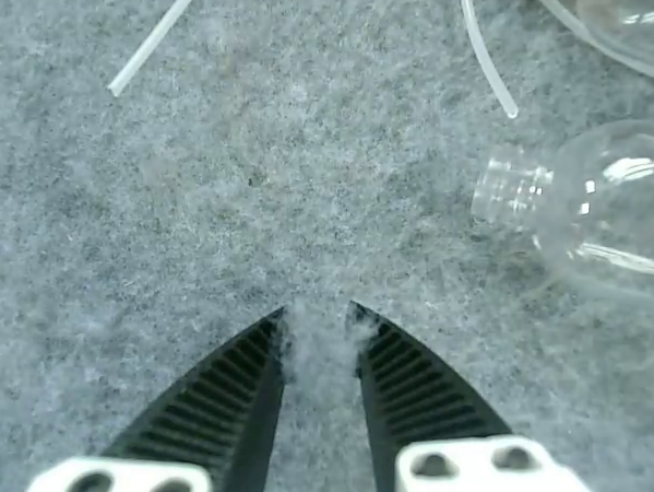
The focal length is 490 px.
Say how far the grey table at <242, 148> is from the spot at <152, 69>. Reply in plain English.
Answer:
That's roughly 4.2 cm.
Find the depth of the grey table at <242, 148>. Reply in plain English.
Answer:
The depth is 15.2 cm.
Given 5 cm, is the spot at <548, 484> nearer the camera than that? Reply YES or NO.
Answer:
NO
